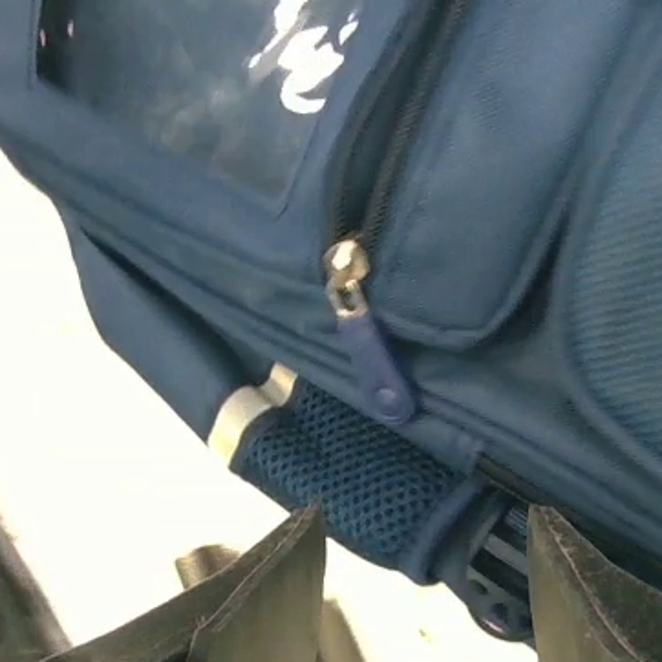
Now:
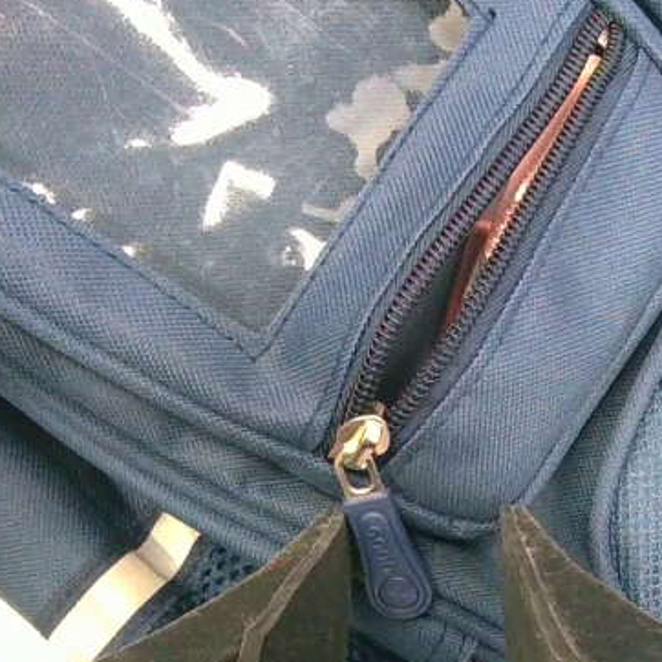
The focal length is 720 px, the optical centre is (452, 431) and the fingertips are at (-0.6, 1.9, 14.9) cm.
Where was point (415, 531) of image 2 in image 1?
[403, 342]
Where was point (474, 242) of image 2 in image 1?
[413, 81]
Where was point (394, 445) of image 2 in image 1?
[374, 267]
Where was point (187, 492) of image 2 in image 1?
[268, 335]
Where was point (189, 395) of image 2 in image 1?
[237, 254]
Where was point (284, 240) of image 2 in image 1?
[282, 123]
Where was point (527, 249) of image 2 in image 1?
[450, 76]
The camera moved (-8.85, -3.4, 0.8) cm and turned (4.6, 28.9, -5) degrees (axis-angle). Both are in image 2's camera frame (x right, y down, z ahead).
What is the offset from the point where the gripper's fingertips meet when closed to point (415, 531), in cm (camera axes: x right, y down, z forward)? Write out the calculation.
In image 1: (403, 342)
Lens distortion: small
Corrected for the turn = (403, 342) rotated by (-4.6, -28.9, 5) degrees = (-2, 368)
Shift in x = -2 − 415 = -417 px
Pixels from centre = -2 − 452 = -454 px
Depth = (focal length × move right − pixels from centre × move ahead) ÷ shift = (720 × (-8.85) − (-454) × 0.8) ÷ (-417) = (-6372 − (-363.2)) ÷ (-417) = -6008.8 ÷ (-417) = 14.4 cm
Right of the camera = (x − centre x) × depth ÷ focal length = (415 − 452) × 14.4 ÷ 720 = -0.7 cm
Down from the camera = (y − centre y) × depth ÷ focal length = (531 − 431) × 14.4 ÷ 720 = 2.0 cm
From the fingertips = (right, down, depth) − fingertips = (-0.7, 2.0, 14.4) − (-0.6, 1.9, 14.9) = (-0.1, 0.1, -0.5) cm
Between the fingers? yes
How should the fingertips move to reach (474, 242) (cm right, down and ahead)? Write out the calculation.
In image 1: (413, 81)
Lens distortion: small
Corrected for the turn = (413, 81) rotated by (-4.6, -28.9, 5) degrees = (48, 82)
Shift in x = 48 − 474 = -426 px
Pixels from centre = 48 − 452 = -404 px
Depth = (focal length × move right − pixels from centre × move ahead) ÷ shift = (720 × (-8.85) − (-404) × 0.8) ÷ (-426) = (-6372 − (-323.2)) ÷ (-426) = -6048.8 ÷ (-426) = 14.2 cm
Right of the camera = (x − centre x) × depth ÷ focal length = (474 − 452) × 14.2 ÷ 720 = 0.4 cm
Down from the camera = (y − centre y) × depth ÷ focal length = (242 − 431) × 14.2 ÷ 720 = -3.7 cm
From the fingertips = (right, down, depth) − fingertips = (0.4, -3.7, 14.2) − (-0.6, 1.9, 14.9) = (1.0, -5.6, -0.7) cm
Between the fingers? no
